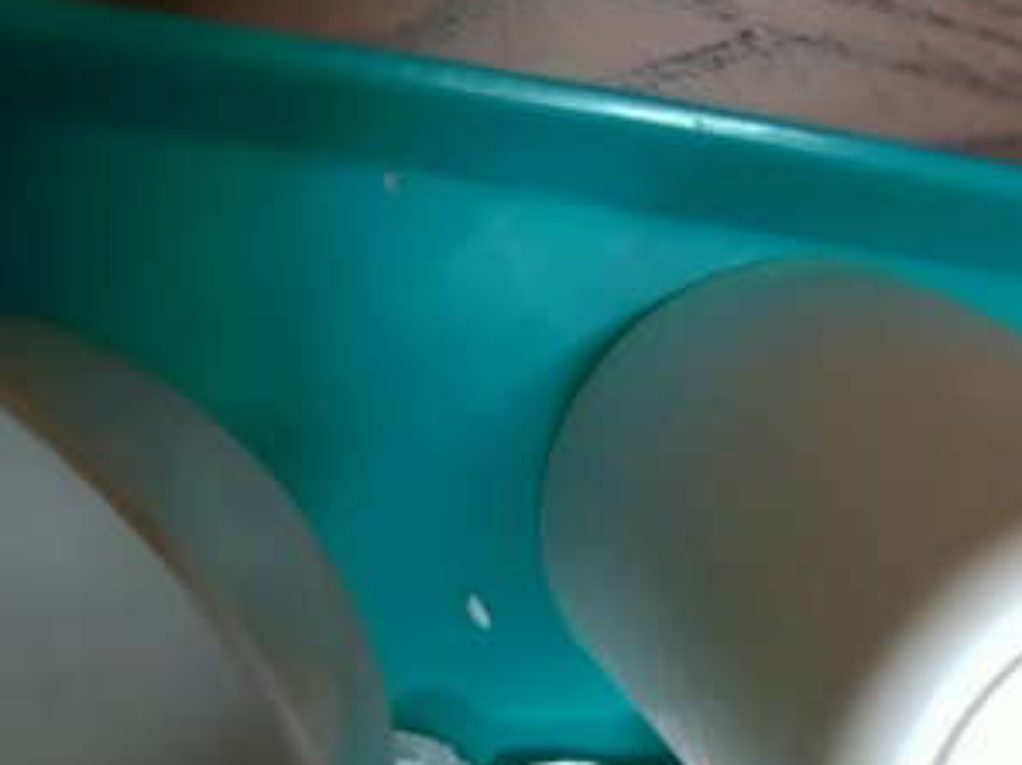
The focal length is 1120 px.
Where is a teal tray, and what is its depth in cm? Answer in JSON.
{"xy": [358, 234], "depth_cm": 15.8}
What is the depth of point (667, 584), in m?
0.13
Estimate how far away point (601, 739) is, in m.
0.19
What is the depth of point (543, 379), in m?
0.17
